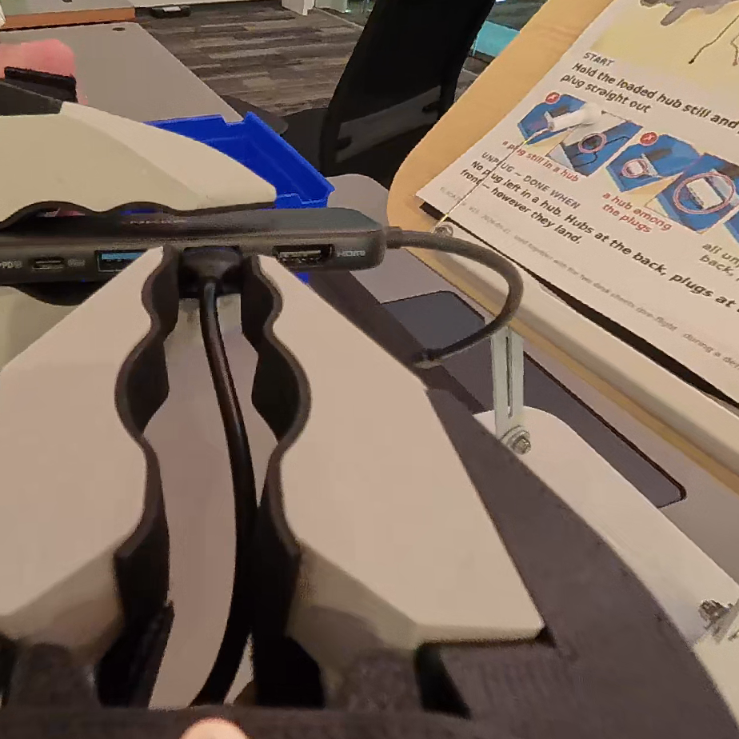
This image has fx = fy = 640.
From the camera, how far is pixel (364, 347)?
I'd estimate 10.5 cm.
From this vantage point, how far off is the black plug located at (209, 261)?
Approximately 13.9 cm.
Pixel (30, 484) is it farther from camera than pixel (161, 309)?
Nope.
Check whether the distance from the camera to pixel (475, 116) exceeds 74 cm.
Nope.
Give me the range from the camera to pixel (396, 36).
I'd say 120.4 cm.
